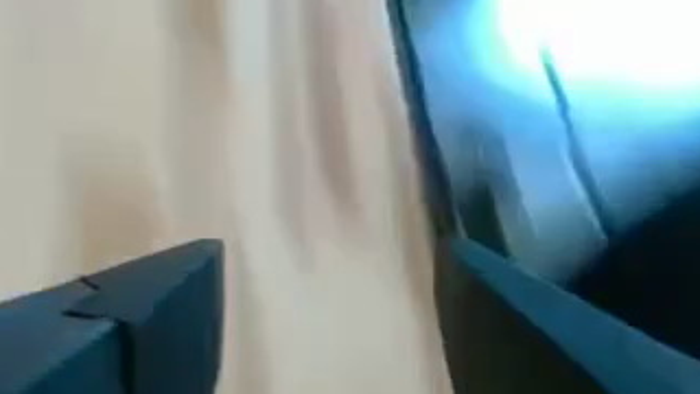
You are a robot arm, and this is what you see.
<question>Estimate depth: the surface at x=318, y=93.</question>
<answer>roughly 17.4 in</answer>
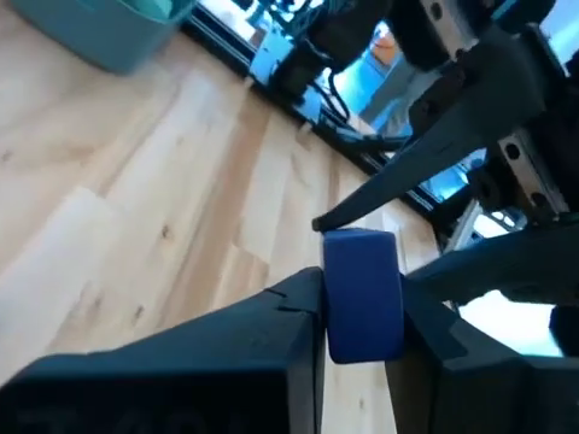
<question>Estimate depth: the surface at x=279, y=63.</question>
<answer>roughly 24.4 in</answer>
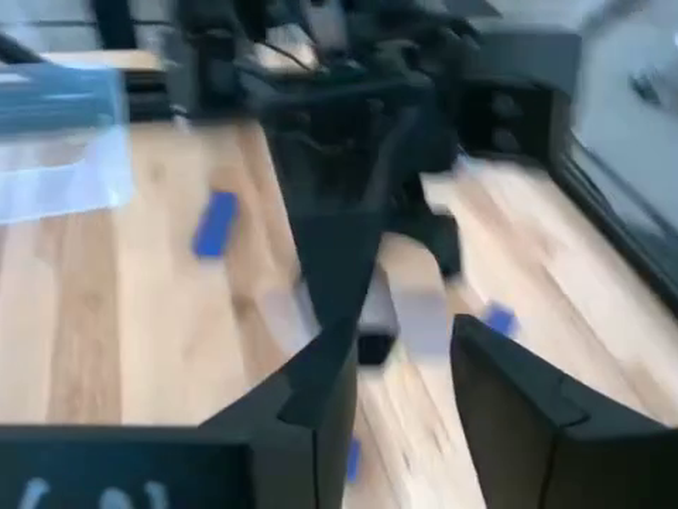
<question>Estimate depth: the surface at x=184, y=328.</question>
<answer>roughly 14.8 in</answer>
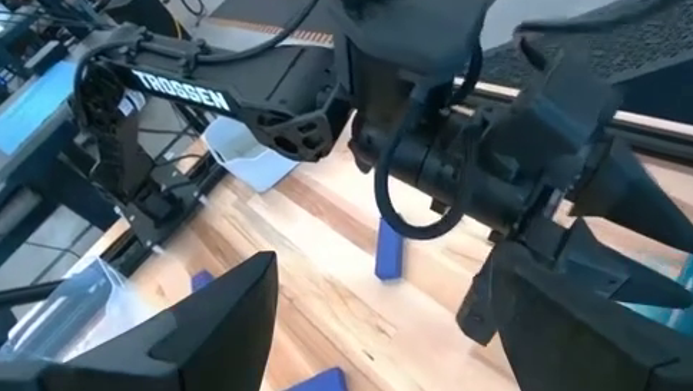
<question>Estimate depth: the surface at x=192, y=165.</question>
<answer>roughly 33.1 in</answer>
